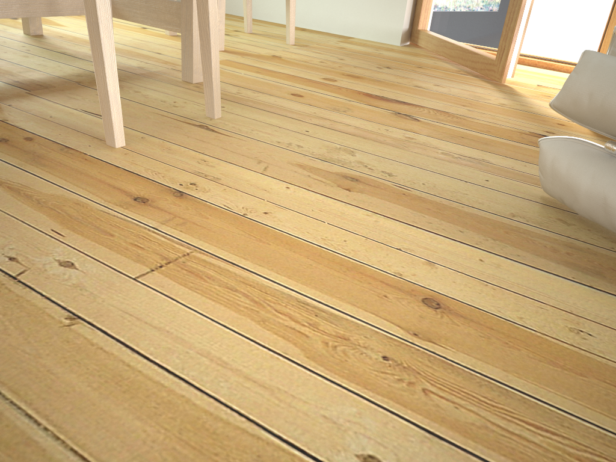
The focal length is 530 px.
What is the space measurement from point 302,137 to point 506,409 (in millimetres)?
882

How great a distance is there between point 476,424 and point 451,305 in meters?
0.21

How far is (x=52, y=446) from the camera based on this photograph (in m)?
0.48

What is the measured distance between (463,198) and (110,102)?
2.45ft

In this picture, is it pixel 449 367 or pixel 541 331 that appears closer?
pixel 449 367

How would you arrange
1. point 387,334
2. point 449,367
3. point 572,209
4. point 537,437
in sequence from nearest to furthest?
point 537,437, point 449,367, point 387,334, point 572,209

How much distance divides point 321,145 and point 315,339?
711 millimetres

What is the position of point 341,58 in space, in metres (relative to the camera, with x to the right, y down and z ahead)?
(0.15, -0.69, 2.35)

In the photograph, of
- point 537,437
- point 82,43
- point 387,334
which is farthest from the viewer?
point 82,43

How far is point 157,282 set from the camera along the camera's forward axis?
28.3 inches

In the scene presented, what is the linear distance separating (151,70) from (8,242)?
117cm

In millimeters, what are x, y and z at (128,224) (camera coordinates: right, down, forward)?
(-288, 15, 854)

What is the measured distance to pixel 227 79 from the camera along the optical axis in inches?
70.8

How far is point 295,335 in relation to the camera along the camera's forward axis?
0.65 m

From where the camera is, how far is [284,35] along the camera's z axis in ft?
9.09

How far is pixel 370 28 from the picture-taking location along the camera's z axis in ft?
9.49

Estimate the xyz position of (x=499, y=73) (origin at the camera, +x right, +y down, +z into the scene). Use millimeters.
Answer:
(760, -563, 2116)

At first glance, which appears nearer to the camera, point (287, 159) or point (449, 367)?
point (449, 367)

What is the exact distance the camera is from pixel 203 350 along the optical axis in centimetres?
61

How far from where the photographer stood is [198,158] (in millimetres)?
1133

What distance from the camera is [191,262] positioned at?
771 millimetres

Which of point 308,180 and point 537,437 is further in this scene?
point 308,180

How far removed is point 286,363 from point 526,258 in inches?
19.0
